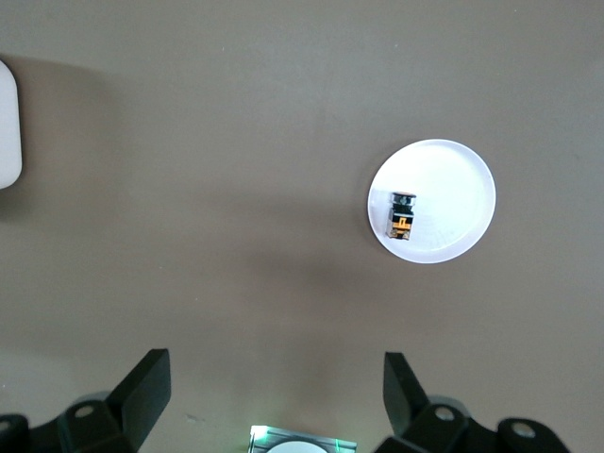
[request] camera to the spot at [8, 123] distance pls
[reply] About 53.3 centimetres.
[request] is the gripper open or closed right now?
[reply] The gripper is open.
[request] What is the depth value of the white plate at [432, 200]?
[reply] Approximately 54.7 centimetres.
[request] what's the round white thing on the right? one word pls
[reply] Plate
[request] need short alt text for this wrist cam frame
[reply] Small black-and-orange part on a white plate
